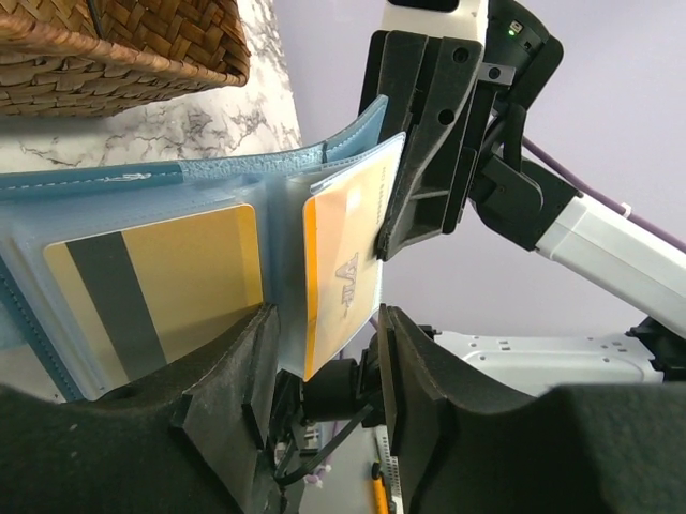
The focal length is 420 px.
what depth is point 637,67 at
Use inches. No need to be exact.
22 inches
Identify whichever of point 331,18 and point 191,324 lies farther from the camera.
point 331,18
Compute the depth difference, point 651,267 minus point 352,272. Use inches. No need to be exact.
6 inches
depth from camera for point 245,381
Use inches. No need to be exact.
4 inches
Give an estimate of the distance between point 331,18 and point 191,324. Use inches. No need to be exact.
23 inches
